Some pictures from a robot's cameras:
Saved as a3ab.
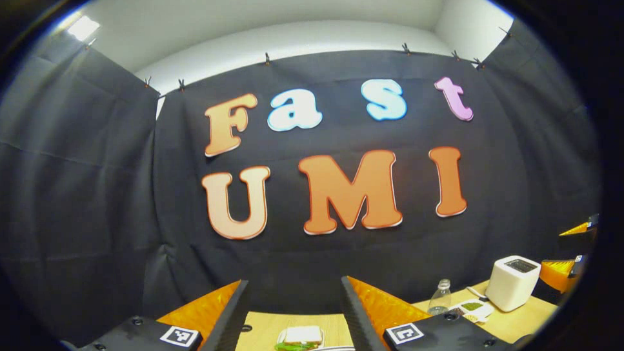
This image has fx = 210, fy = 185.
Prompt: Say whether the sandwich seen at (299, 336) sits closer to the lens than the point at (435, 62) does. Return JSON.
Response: {"value": true}

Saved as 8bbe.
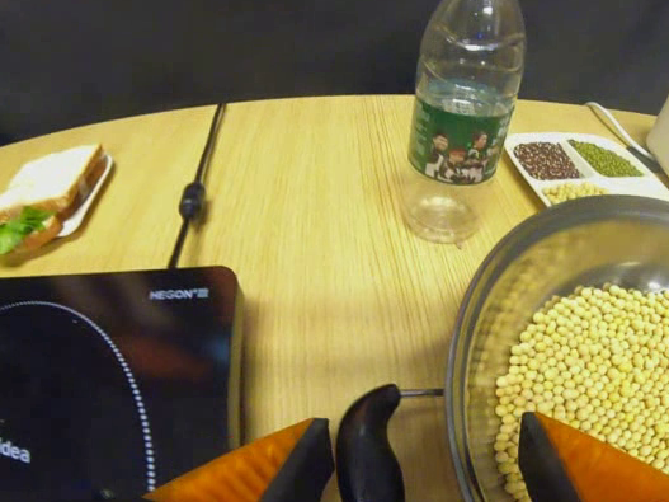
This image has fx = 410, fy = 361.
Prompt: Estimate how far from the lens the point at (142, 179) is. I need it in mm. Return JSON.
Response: {"value_mm": 368}

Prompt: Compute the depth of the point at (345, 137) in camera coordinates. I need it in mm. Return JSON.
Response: {"value_mm": 401}

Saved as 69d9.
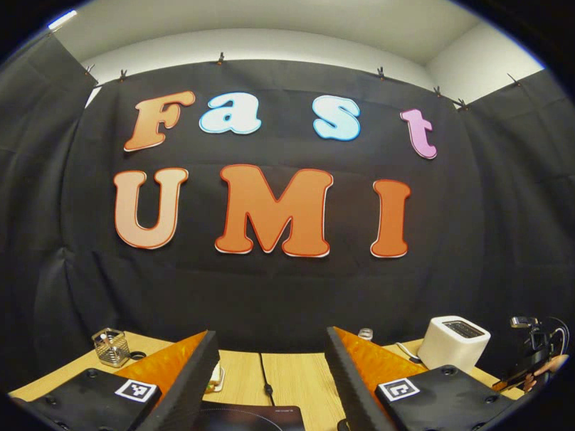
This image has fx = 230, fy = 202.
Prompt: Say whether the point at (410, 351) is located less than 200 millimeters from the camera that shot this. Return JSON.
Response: {"value": false}

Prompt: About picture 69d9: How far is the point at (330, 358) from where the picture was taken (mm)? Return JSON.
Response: {"value_mm": 113}

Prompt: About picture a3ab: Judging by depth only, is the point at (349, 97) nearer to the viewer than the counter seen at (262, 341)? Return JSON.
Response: {"value": false}

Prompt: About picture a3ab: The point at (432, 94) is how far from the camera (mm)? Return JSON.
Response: {"value_mm": 706}

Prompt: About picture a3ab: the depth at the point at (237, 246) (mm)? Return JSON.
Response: {"value_mm": 719}

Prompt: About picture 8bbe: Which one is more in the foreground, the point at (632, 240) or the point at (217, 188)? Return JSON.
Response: {"value": "point at (632, 240)"}

